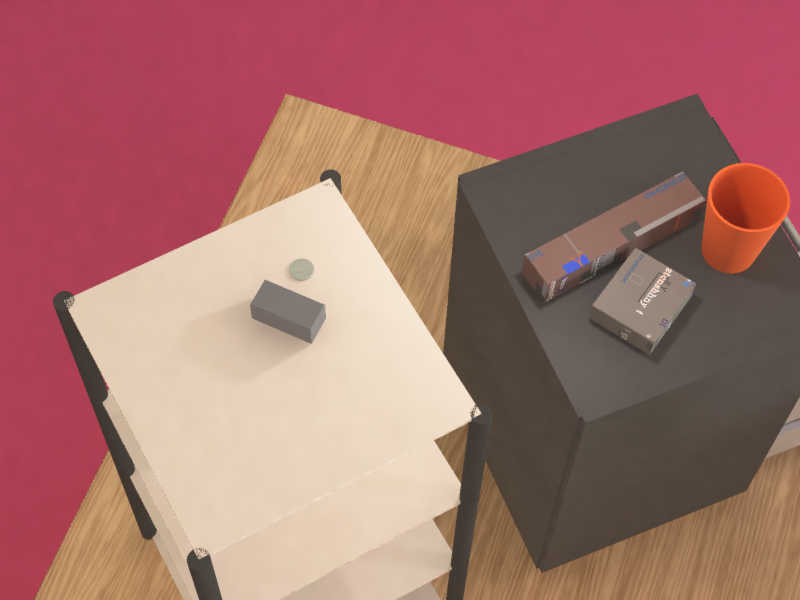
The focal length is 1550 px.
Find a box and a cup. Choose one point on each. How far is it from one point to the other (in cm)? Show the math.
Box: at (642, 300), depth ≈ 157.4 cm
Cup: at (745, 208), depth ≈ 161.5 cm
Gap across the image ≈ 14.9 cm
Depth gap = 161.5 - 157.4 = 4.1 cm
Distance = √(gap across the image² + depth gap²) = √(14.9² + 4.1²) = 15.5 cm
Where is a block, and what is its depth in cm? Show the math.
Location: (288, 311)
Edges: (254, 297), (321, 325)
Span in the image = √((321 - 254)² + (325 - 297)²) = 73 px
Real span ≈ 6.6 cm
Distance = focal length · real span / span in the image = 1550 · 6.6 / 73 = 140.1 cm
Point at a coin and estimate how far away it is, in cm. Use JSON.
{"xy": [301, 269], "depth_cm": 144.0}
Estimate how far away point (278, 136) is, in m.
2.255
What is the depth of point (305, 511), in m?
1.542
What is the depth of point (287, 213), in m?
1.471
